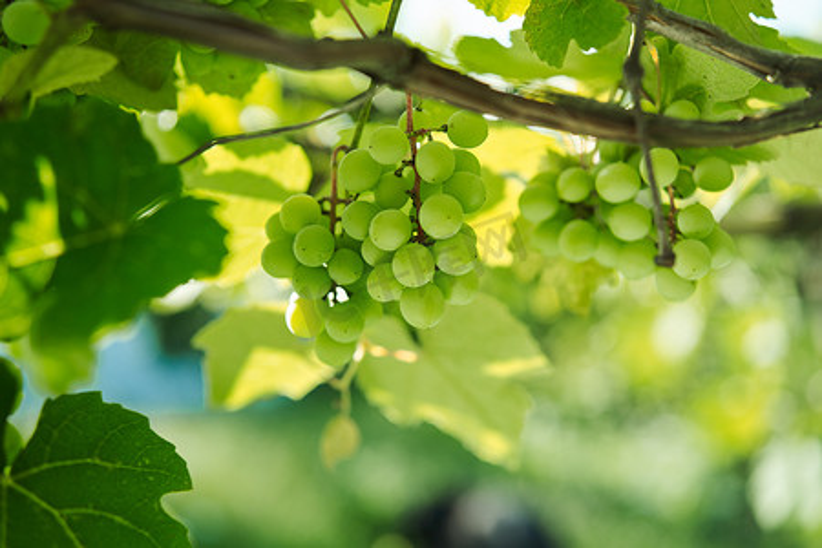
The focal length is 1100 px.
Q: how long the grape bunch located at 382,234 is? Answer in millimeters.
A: 95 mm.
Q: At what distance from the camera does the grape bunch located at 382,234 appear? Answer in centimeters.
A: 35.5 cm.
